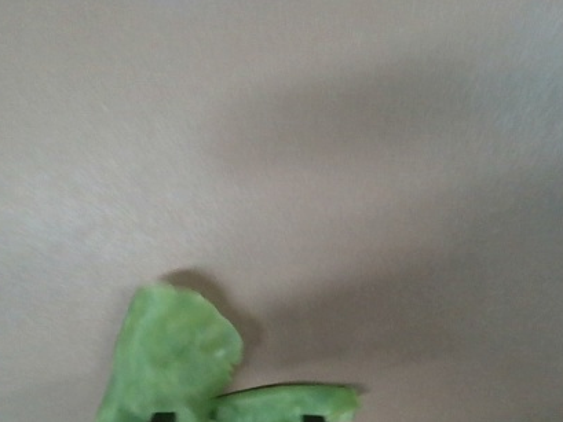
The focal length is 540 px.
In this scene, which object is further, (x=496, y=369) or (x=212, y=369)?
(x=496, y=369)

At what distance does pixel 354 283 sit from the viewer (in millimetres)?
211

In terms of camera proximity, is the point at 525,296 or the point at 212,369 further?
the point at 525,296

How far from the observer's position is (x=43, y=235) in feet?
0.68

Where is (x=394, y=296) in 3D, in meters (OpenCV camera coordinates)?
(0.045, 0.034, 0.211)

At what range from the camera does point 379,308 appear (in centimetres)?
21.2

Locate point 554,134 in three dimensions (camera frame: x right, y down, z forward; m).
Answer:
(0.103, -0.029, 0.205)

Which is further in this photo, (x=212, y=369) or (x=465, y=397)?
(x=465, y=397)

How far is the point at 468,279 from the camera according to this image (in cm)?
21.1

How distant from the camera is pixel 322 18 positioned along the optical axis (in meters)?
0.20

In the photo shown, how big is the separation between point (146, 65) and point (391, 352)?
0.482 feet

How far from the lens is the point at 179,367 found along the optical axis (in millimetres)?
186

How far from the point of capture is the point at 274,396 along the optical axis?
0.21 meters

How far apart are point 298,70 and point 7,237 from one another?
13.0cm

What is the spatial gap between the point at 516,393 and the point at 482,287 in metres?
0.05

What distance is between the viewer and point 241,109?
204 millimetres

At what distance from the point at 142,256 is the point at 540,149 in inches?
6.23

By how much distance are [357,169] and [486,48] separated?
2.52 inches

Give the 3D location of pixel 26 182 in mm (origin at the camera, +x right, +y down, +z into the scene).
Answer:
(-99, -11, 206)

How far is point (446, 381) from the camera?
21.5cm

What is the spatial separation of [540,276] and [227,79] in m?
0.14
